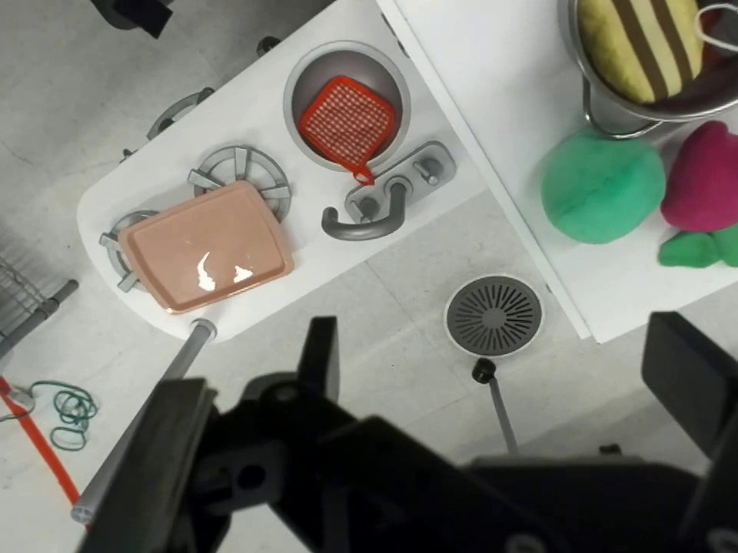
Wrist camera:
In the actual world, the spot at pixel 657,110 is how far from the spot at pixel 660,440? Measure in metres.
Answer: 1.45 m.
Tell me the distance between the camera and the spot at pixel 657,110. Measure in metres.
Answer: 0.29 m.
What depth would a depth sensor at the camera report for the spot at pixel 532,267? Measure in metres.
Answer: 1.28 m.
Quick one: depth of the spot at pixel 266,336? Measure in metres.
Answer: 1.44 m.
